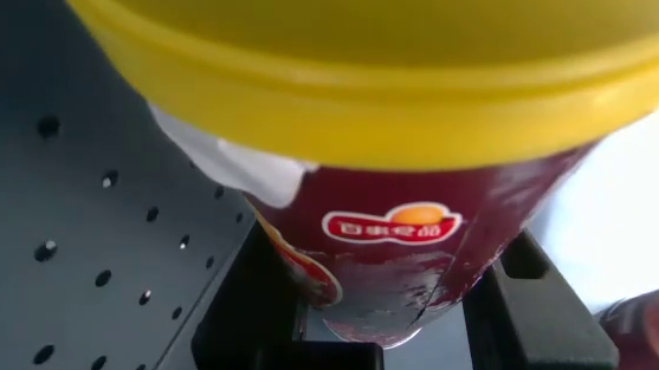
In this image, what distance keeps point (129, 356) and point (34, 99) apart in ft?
0.341

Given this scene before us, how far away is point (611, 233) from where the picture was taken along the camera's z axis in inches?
9.30

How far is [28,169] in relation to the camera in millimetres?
94

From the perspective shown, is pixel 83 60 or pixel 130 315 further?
pixel 130 315

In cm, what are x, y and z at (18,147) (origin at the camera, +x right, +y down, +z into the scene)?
(-7.1, -0.9, 9.1)

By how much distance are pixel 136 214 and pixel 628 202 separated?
288 millimetres

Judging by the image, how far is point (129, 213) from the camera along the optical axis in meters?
0.126

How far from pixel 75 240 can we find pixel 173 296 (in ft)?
0.194

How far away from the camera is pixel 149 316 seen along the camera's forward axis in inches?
6.02

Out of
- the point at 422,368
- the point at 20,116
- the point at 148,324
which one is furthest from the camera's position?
the point at 422,368

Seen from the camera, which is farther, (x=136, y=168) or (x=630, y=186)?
(x=630, y=186)

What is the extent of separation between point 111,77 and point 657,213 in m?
0.309

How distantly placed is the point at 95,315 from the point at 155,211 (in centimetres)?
3.7

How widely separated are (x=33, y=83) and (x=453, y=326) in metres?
0.214

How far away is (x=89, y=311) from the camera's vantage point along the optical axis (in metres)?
0.125

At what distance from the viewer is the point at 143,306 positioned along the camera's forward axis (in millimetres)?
148

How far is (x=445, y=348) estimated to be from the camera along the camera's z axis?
212 mm

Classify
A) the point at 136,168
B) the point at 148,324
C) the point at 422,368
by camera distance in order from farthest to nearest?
the point at 422,368 > the point at 148,324 > the point at 136,168

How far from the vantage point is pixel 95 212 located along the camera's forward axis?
11.4 cm

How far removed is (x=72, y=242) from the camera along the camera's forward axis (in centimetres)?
11.1

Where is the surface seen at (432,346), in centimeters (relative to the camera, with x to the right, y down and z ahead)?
(5.8, 9.0, 21.3)

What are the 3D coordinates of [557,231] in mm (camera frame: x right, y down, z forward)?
(147, 30, 241)
